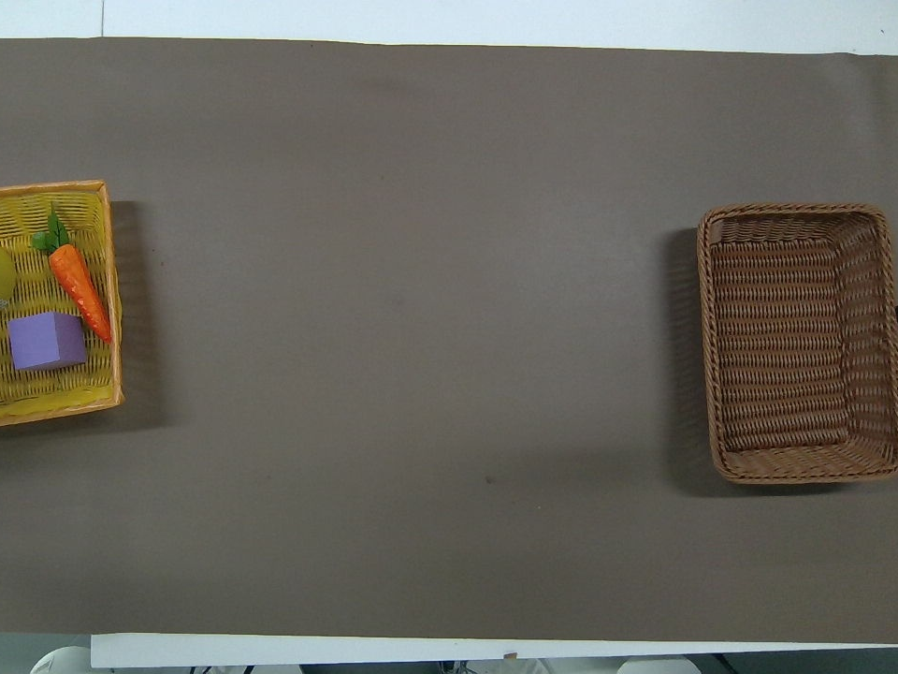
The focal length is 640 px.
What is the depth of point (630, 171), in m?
0.876
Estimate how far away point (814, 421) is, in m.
0.826
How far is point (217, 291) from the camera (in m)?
0.855
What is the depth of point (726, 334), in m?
0.839
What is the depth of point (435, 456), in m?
0.841
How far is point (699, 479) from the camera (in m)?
0.841
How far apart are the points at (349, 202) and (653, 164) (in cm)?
41.9
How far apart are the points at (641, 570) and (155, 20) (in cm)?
98.6
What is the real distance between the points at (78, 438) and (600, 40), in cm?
88.9
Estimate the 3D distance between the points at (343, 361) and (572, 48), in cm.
53.6
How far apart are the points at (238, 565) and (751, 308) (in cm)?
75.0
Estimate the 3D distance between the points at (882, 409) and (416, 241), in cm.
62.3
